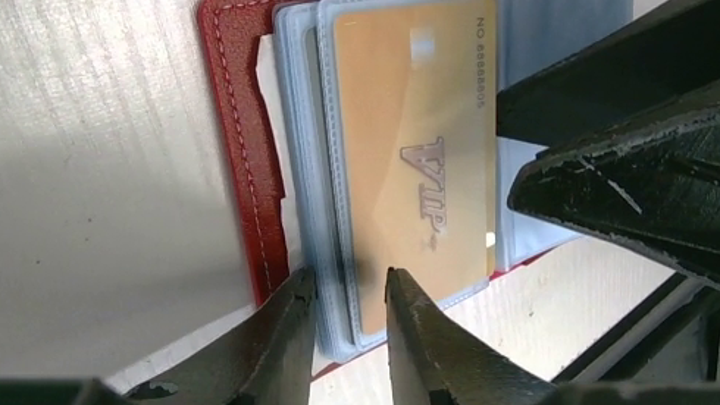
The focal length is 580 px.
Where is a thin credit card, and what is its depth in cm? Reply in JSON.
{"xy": [418, 74], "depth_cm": 14.7}
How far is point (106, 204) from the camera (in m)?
0.118
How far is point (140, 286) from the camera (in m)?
0.126
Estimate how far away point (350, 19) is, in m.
0.132
